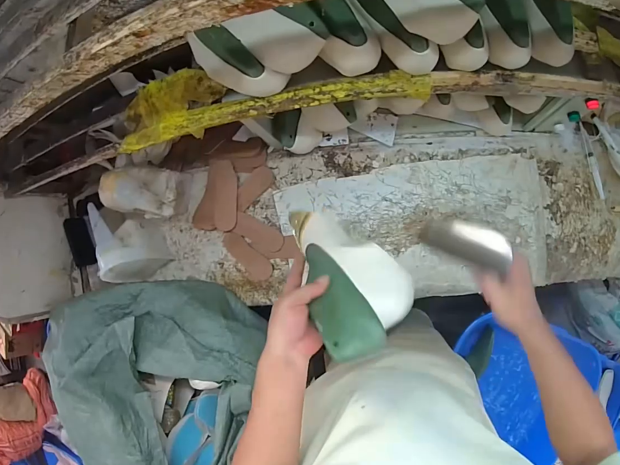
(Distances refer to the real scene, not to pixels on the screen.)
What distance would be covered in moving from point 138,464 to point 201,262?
0.523m

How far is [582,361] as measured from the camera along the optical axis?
2.312 feet

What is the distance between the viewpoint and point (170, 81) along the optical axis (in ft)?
1.596

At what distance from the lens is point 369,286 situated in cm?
42.3

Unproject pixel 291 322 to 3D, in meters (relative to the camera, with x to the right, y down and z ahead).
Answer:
(-0.022, 0.111, 0.414)

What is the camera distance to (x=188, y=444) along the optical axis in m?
0.739

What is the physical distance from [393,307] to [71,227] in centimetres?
93.1

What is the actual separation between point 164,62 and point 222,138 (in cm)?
26.2

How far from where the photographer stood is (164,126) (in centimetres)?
49.3

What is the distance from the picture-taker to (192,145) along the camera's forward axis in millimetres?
787

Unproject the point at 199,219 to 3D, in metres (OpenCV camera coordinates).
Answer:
(-0.258, -0.032, 0.778)

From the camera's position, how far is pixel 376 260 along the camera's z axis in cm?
44.1

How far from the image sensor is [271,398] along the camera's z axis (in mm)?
385

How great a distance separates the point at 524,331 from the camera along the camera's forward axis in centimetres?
34.9

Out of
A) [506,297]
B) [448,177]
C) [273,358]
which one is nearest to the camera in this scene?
[506,297]

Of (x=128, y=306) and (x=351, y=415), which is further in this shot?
(x=128, y=306)

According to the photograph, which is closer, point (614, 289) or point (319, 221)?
point (319, 221)

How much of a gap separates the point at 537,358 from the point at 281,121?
59.8cm

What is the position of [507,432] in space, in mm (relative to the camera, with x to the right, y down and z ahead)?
(641, 605, 812)

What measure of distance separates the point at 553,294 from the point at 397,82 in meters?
1.044

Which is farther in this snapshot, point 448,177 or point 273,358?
point 448,177

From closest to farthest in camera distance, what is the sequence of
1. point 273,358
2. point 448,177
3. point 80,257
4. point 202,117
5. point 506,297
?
point 506,297 < point 273,358 < point 202,117 < point 448,177 < point 80,257

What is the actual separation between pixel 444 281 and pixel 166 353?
1.917ft
